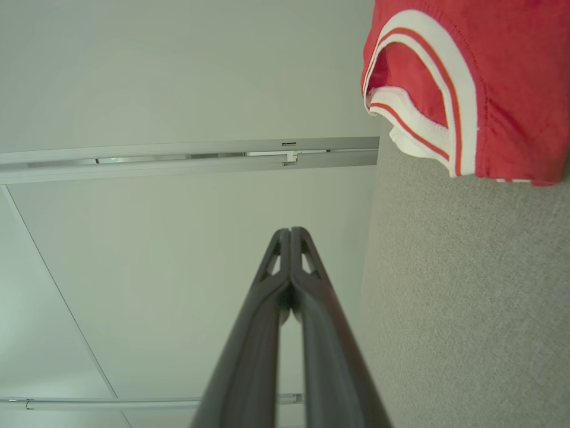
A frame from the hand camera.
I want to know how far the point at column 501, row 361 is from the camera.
15.8cm.
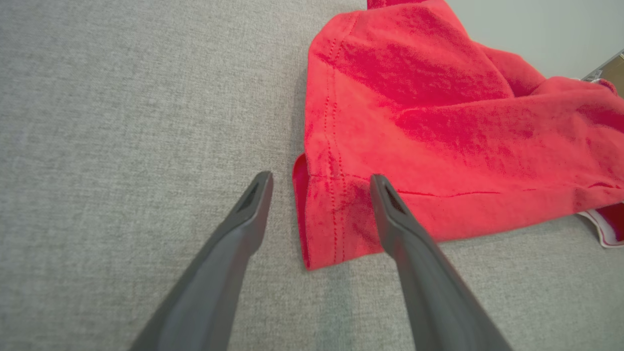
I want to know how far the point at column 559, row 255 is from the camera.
16.5cm.
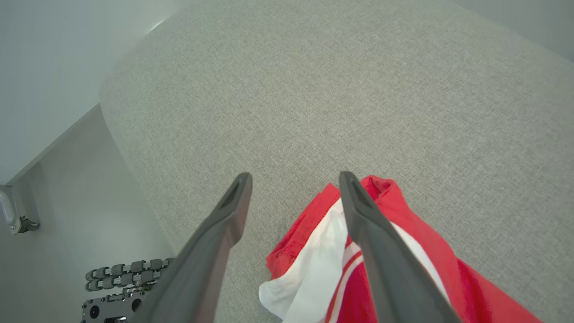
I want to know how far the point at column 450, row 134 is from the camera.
19.9cm.
